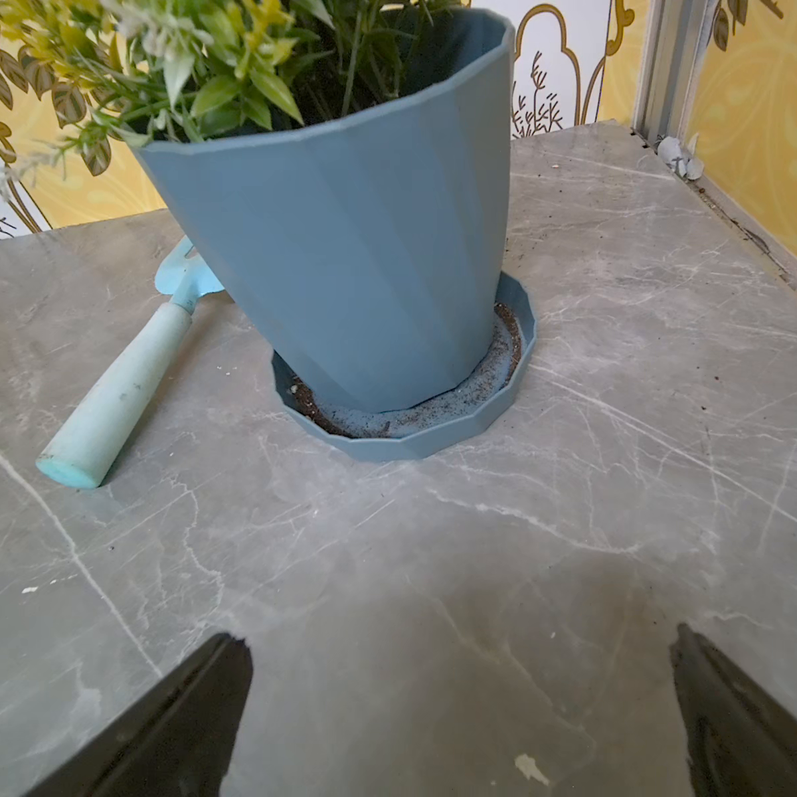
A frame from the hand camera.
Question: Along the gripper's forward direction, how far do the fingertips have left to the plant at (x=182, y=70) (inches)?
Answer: 2.7 inches.

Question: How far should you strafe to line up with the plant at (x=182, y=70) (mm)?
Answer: 65 millimetres to the left.

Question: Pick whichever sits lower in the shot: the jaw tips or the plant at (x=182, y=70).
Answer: The jaw tips.

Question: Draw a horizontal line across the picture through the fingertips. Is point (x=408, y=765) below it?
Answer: Yes.

